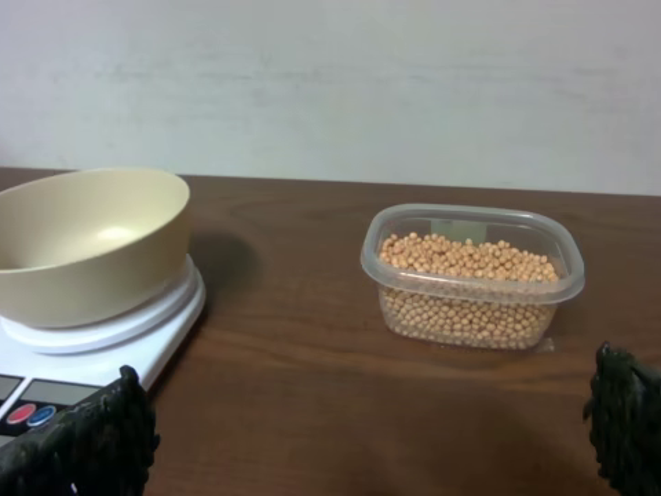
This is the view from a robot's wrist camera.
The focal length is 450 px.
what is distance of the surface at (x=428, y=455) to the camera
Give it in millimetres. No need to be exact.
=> 268mm, roughly.
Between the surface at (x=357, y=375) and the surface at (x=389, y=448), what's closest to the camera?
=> The surface at (x=389, y=448) is closest.
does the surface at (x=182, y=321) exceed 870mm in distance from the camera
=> No.
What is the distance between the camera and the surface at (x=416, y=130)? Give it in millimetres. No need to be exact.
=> I'd estimate 576mm.
